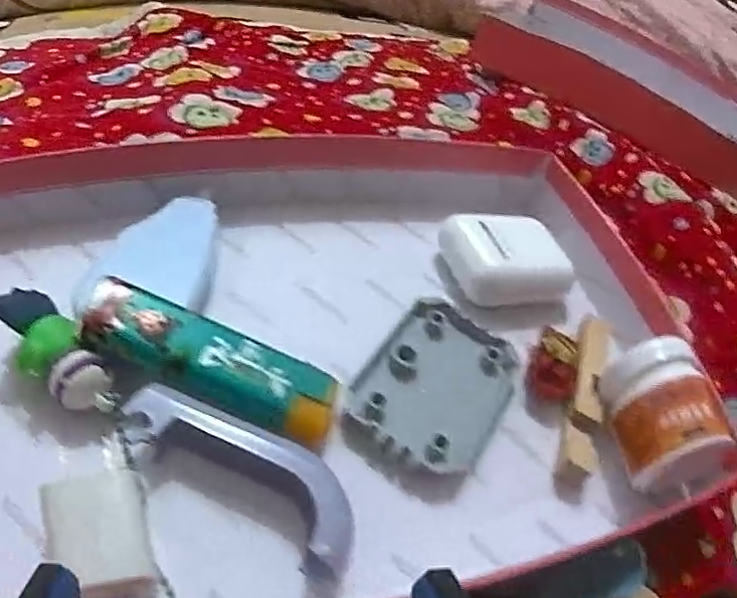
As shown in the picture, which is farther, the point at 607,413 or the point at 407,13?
the point at 407,13

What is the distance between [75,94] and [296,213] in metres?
0.203

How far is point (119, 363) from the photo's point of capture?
164 mm

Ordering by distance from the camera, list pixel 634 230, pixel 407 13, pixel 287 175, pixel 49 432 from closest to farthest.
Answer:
pixel 49 432
pixel 287 175
pixel 634 230
pixel 407 13

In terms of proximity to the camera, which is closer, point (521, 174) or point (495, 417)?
point (495, 417)

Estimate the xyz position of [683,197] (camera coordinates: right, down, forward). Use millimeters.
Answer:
(193, -69, 340)

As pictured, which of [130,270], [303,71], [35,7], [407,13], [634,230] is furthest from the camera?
[407,13]

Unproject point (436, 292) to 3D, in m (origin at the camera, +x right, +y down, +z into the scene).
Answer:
(0.027, -0.003, 0.243)

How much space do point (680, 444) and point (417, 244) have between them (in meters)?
0.133

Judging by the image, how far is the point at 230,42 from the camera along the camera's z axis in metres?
0.471

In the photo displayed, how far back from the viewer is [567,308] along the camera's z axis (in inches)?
10.21

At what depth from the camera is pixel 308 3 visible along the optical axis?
0.718 m

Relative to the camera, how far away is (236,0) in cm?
69.5

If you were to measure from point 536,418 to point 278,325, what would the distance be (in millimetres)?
97

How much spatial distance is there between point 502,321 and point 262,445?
11.9cm

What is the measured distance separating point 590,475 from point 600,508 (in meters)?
0.014

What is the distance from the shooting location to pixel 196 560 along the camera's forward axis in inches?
5.79

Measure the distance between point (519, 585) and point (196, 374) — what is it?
0.115m

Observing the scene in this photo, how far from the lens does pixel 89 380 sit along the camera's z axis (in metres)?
0.158

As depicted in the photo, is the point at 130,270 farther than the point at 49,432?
Yes

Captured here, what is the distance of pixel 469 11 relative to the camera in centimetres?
72.9

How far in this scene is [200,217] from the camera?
22.3 cm

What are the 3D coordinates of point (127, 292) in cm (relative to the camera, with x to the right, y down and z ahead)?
(-7.0, -0.3, 17.0)
